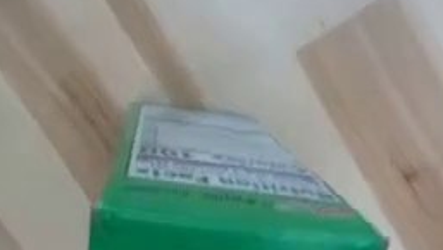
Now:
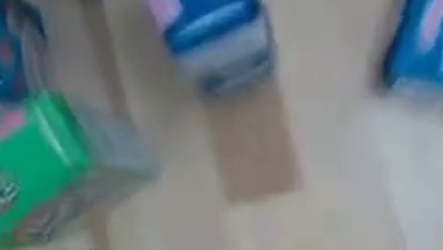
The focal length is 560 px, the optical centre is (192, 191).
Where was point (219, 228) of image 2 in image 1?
out of view
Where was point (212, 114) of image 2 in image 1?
out of view
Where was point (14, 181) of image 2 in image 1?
out of view
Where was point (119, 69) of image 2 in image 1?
out of view
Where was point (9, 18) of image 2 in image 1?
out of view
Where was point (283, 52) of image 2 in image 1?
out of view
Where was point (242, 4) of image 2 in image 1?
out of view
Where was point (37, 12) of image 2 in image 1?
out of view
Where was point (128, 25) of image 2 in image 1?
out of view
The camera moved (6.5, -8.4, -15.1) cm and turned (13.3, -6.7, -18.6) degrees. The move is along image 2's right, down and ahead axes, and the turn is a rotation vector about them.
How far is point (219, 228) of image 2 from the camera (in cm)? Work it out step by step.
Same point in image 1: out of view, so can't triangulate
Depth ~ 33.1 cm
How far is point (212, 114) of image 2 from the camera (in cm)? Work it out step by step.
Same point in image 1: out of view, so can't triangulate
Depth ~ 33.2 cm
